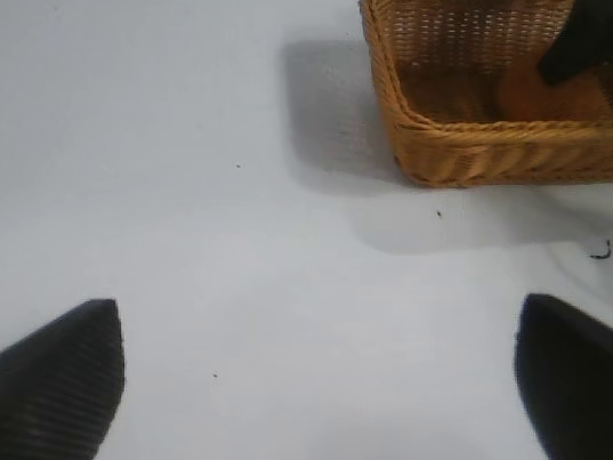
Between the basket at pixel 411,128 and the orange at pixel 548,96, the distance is 145 millimeters.
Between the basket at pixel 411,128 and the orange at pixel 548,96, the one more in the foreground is the basket.
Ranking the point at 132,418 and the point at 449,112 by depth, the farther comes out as the point at 449,112.
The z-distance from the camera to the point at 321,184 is 439 millimeters.
